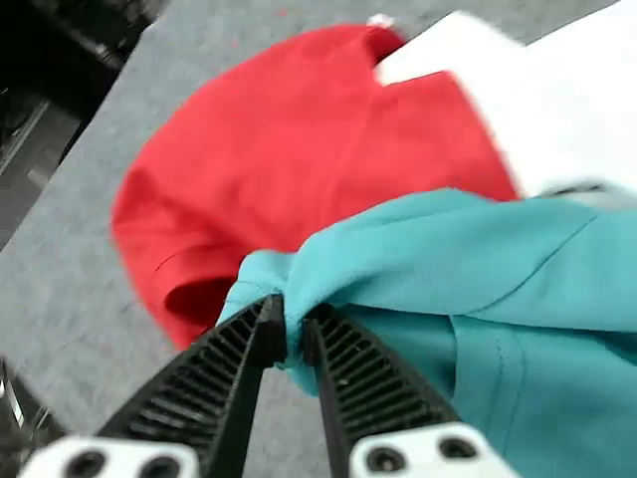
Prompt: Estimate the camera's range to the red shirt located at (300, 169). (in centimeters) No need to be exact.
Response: 25 cm

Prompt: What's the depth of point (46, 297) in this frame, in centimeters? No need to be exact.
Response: 36 cm

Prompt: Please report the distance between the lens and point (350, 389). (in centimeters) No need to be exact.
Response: 9 cm

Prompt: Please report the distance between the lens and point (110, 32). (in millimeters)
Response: 1498 mm

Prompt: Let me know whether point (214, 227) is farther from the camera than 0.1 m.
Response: Yep

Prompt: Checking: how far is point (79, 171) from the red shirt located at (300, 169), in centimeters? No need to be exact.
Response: 23 cm

